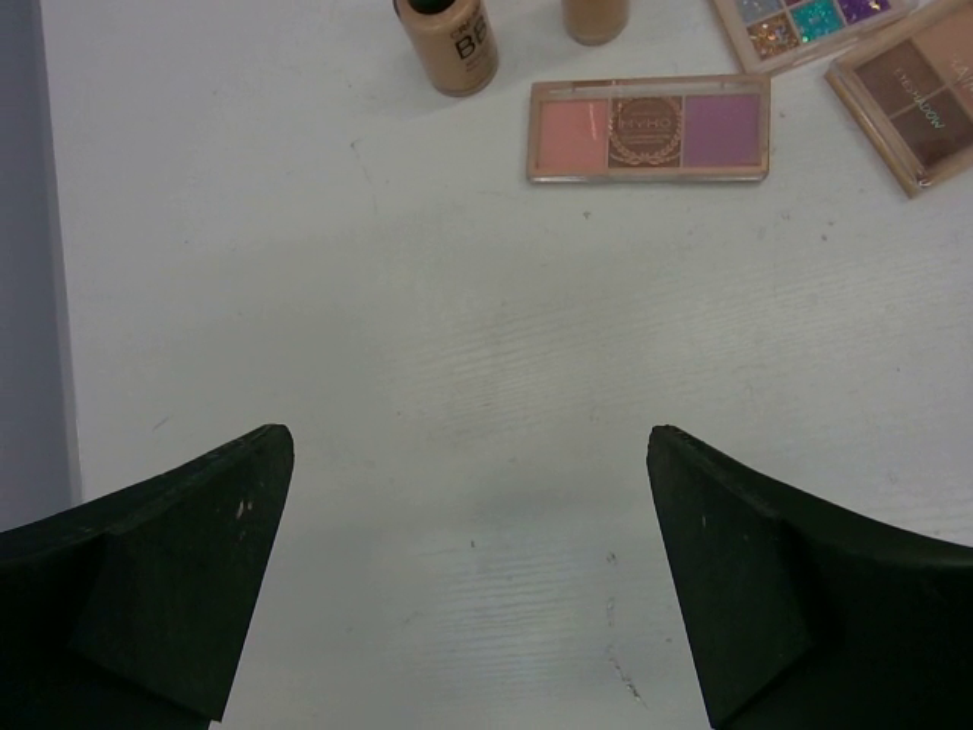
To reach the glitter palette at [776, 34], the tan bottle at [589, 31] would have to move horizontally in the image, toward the right.
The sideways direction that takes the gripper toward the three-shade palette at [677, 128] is right.
